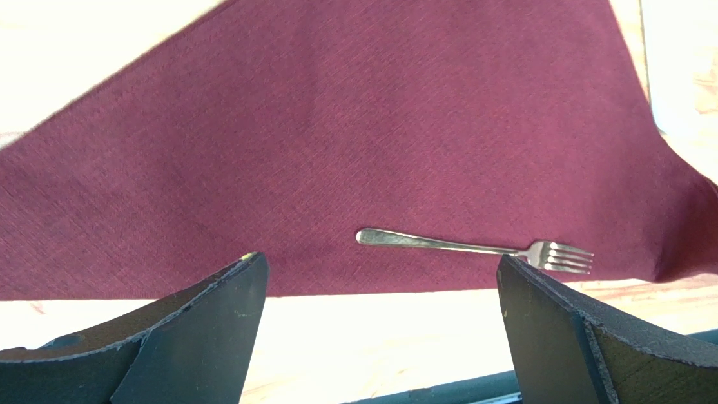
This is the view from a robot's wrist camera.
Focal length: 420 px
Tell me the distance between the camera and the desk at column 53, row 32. 0.206 m.
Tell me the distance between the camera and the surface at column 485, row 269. 0.328 m.
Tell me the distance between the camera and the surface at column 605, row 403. 0.073 m.
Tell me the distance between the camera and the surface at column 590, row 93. 0.341 m.
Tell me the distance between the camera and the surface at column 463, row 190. 0.307 m.
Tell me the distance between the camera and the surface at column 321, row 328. 0.283 m.
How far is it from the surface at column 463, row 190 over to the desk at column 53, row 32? 0.254 m.
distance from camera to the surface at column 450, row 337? 0.327 m.
